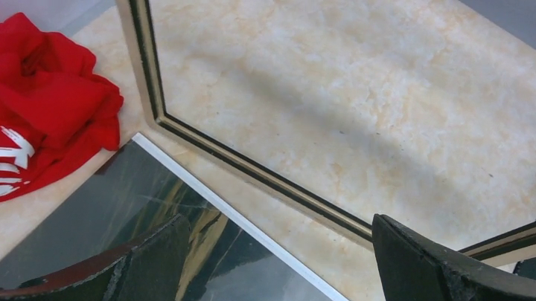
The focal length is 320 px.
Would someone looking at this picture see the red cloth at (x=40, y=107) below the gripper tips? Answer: nope
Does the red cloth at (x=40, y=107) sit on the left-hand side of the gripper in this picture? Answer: yep
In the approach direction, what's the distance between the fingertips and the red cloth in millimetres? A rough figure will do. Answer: about 195 millimetres
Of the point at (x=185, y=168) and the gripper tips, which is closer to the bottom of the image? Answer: the gripper tips
